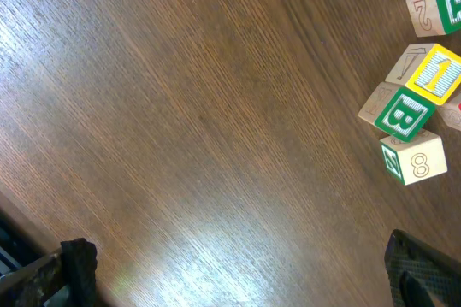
**how far left-right is the pale wooden block at pixel (415, 158) relative to the hand
[centimetres] Positive means right.**
13.1

**Which way should I jog the tool to line it up with the green block at pixel (409, 109), left or right?**
right

**Estimate depth: the green block at pixel (409, 109). [centimetres]**
18.6

